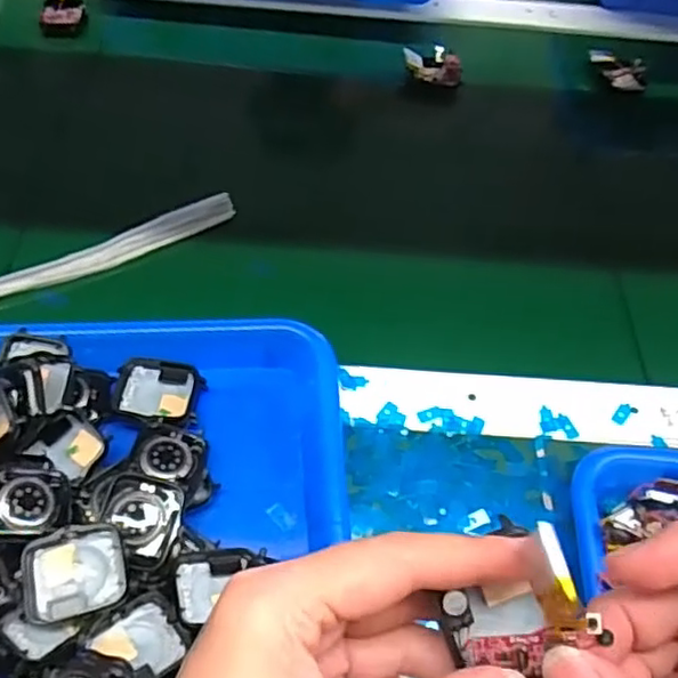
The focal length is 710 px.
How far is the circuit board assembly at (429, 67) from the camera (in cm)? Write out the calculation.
Edges: (405, 66), (461, 66)
Physical size ≈ 4.9 cm
Size in the image = 461 - 405 = 56 px
Distance = focal length × physical size / size in the image = 710 × 4.9 / 56 = 62.1 cm
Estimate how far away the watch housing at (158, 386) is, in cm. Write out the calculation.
Edges: (114, 389), (203, 389)
Physical size ≈ 5.0 cm
Size in the image = 203 - 114 = 89 px
Distance = focal length × physical size / size in the image = 710 × 5.0 / 89 = 39.9 cm
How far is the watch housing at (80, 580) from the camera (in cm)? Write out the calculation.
Edges: (20, 574), (126, 574)
Physical size ≈ 4.7 cm
Size in the image = 126 - 20 = 106 px
Distance = focal length × physical size / size in the image = 710 × 4.7 / 106 = 31.5 cm
